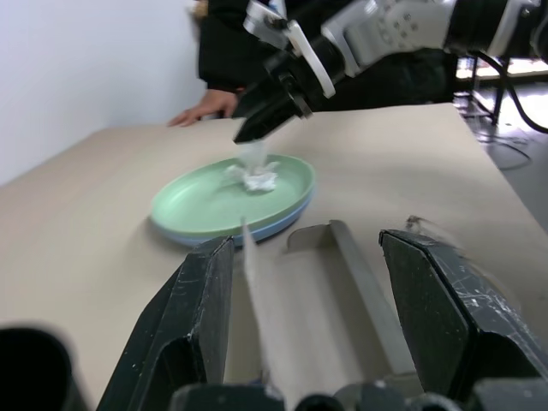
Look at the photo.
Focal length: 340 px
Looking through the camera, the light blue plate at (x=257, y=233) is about 31 cm away.
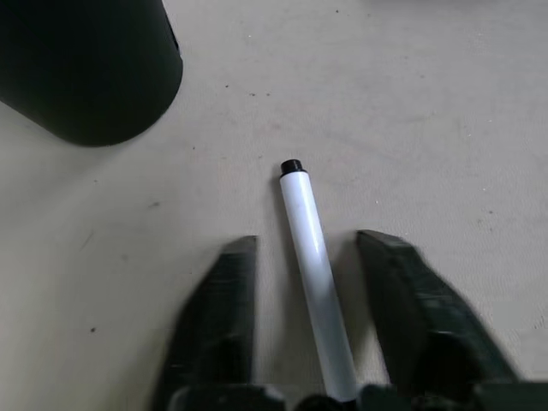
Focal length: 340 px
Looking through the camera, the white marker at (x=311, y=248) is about 10 cm away.
